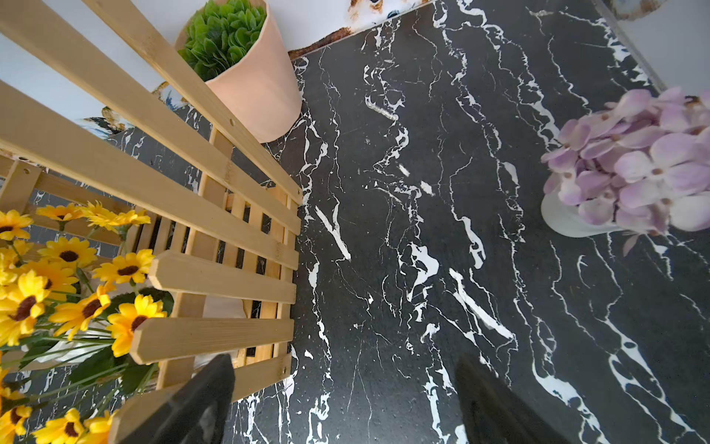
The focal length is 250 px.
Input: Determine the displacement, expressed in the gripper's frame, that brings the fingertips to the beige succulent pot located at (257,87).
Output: 0.104 metres left, 0.093 metres up, 0.261 metres forward
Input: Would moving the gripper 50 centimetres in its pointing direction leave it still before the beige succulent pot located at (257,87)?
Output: no
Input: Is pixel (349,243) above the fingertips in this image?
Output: yes
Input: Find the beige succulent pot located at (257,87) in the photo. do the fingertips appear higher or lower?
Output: lower
